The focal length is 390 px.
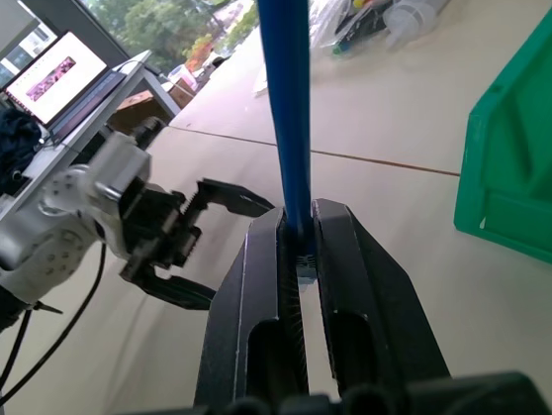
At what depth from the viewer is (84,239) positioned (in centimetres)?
29.5

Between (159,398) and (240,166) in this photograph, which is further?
(240,166)

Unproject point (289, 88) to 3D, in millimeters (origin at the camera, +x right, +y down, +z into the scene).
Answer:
(2, -19, 62)

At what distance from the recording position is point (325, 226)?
3.22 inches

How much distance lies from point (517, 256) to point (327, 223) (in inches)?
6.85

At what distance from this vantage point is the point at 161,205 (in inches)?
10.82

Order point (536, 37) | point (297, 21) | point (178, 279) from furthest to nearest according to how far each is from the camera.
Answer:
point (178, 279)
point (536, 37)
point (297, 21)

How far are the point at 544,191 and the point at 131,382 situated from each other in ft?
1.00

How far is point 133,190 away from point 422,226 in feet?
0.62

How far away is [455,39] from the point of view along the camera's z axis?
35.4 centimetres

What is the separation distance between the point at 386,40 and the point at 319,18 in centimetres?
9.2

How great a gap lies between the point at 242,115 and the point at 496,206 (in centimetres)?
37.4

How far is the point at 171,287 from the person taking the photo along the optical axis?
262 millimetres

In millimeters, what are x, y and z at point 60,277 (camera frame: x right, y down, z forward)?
(-166, 54, 299)

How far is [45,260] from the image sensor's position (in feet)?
0.93

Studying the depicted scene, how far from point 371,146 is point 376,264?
0.26 metres

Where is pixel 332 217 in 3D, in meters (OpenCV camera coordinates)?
(0.012, 0.002, 0.084)

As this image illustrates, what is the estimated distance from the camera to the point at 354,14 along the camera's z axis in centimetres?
40.9

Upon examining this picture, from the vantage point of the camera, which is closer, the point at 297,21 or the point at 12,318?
the point at 297,21

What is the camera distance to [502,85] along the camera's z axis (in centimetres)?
19.0

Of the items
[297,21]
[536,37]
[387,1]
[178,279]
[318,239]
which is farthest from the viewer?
[387,1]

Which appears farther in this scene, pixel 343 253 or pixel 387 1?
pixel 387 1

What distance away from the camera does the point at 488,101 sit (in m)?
0.19
